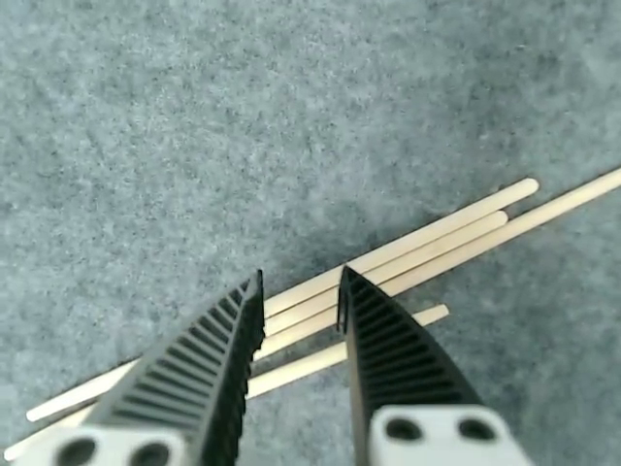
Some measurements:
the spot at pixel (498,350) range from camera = 15.9 cm.
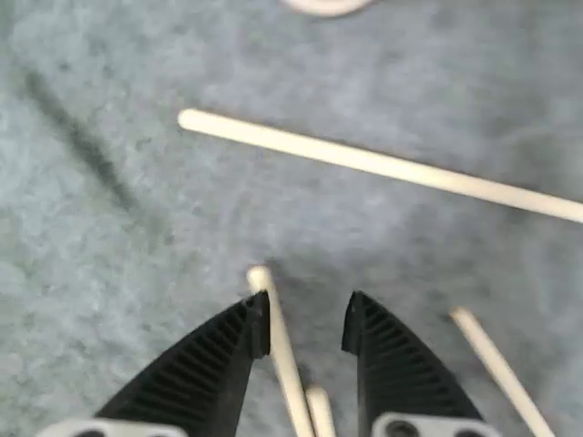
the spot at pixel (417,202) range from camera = 12.3 cm.
